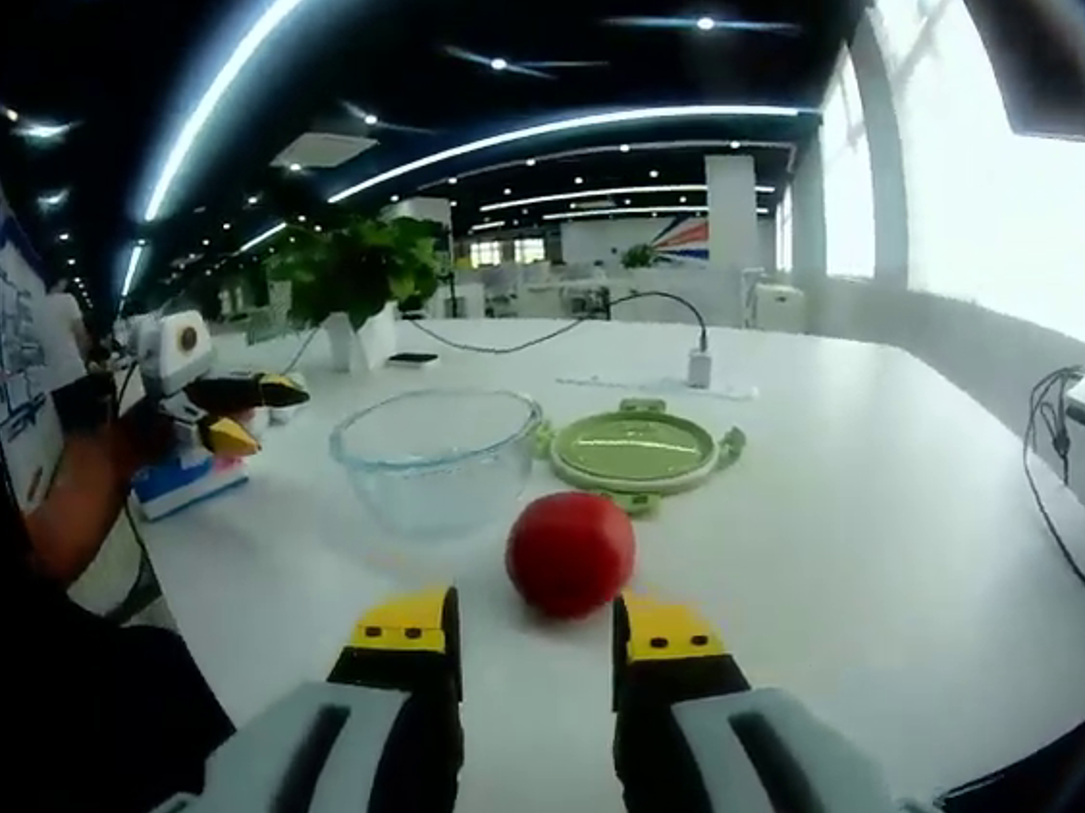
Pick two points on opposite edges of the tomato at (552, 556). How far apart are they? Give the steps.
Real size: about 6.4 cm
Edges: (507, 556), (635, 556)
Size in the image = 635 - 507 = 128 px
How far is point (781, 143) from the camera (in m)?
3.872
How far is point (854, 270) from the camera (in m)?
2.438
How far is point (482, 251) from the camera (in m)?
5.619
